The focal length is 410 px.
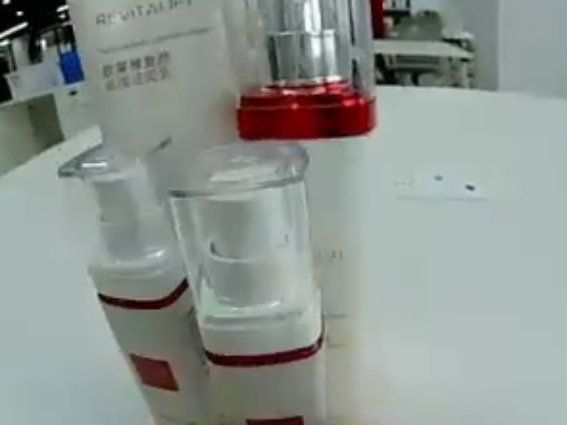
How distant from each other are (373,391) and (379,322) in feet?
0.16

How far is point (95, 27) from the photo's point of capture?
0.340 ft

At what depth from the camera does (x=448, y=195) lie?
1.121 feet

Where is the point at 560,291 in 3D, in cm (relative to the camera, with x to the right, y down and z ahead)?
(17.4, 4.5, 20.9)

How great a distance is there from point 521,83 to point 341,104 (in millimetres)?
2529

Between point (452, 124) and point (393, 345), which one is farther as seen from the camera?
point (452, 124)

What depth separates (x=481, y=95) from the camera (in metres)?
0.77

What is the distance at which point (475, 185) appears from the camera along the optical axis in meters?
0.36

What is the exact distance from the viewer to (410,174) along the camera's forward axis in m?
0.39

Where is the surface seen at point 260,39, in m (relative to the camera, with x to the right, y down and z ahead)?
(-0.006, -0.044, 0.096)

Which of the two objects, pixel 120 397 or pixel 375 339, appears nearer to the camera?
pixel 120 397

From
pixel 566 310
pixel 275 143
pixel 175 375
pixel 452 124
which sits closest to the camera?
pixel 275 143

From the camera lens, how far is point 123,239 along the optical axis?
0.11 metres

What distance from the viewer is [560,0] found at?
174.6 centimetres

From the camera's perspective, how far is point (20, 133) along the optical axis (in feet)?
10.22

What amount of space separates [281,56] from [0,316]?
0.27m

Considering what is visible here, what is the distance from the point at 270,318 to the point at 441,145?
0.44 metres

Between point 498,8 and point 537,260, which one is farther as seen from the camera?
point 498,8

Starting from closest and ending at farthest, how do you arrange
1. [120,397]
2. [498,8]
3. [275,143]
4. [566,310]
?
[275,143], [120,397], [566,310], [498,8]

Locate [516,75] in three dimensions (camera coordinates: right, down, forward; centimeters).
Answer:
(137.0, -84.1, 204.1)

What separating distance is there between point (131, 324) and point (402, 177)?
0.32 meters

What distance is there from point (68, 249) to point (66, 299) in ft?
0.26

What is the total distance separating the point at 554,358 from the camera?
164 mm
